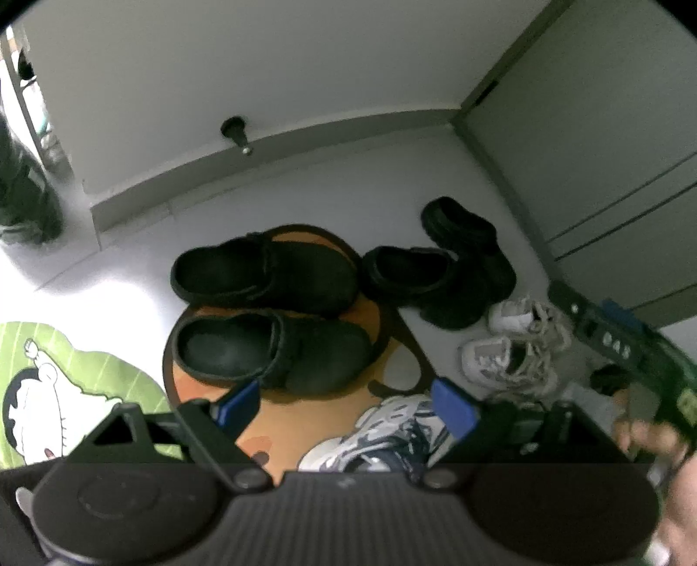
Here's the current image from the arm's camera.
- the point at <150, 341> depth (from camera): 422mm
- farther from lens, the point at <256, 214> or the point at <254, 436>: the point at <256, 214>
- the point at <361, 385> z distance from camera: 507mm
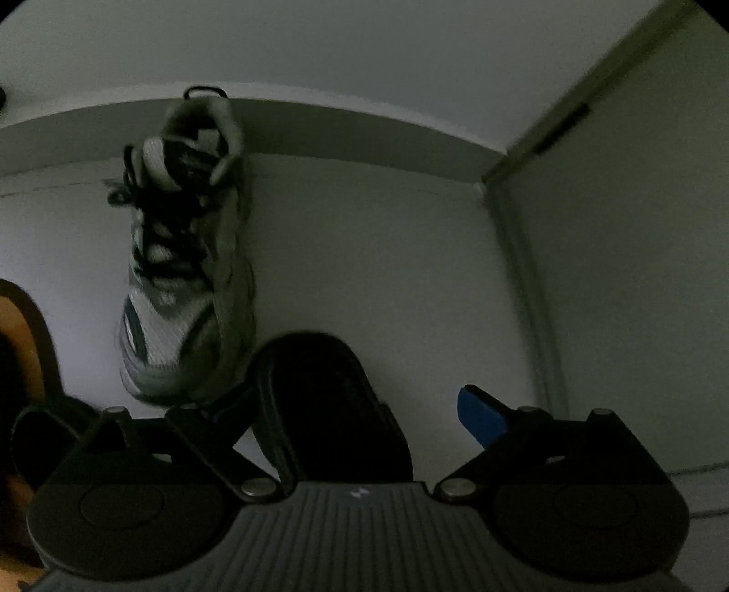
- the point at <424, 117> depth (from camera): 323mm
- farther from lens, the point at <390, 85> or the point at <187, 89>: the point at <390, 85>
- the point at <233, 547> z distance from camera: 41mm
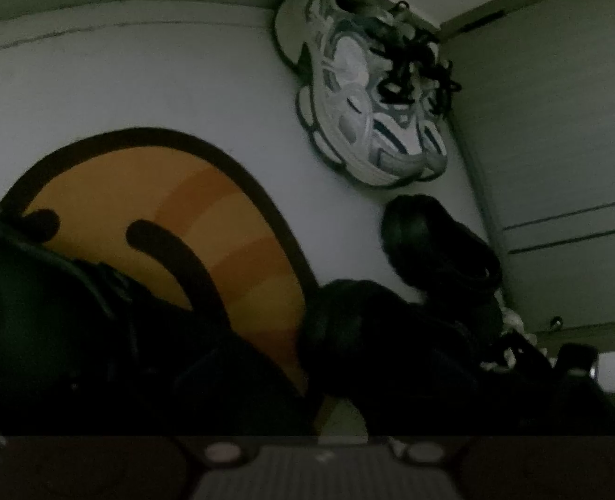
- the point at <348, 414> depth (from camera): 295mm
- farther from lens, the point at <125, 42> or the point at <324, 256>: the point at <324, 256>
- the point at <277, 254> z distance from camera: 282mm
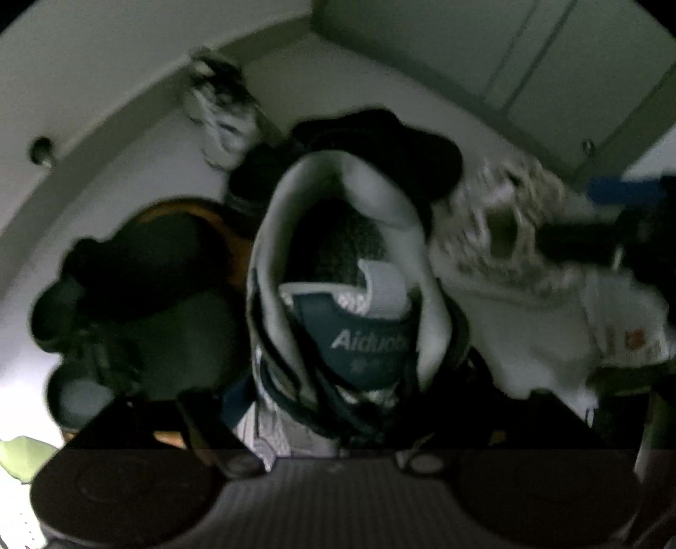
- the point at <115, 333> depth (from camera): 234mm
- farther from lens, the point at <358, 325> or the point at <130, 249>: the point at <130, 249>
- the point at <420, 487> z distance from camera: 51mm
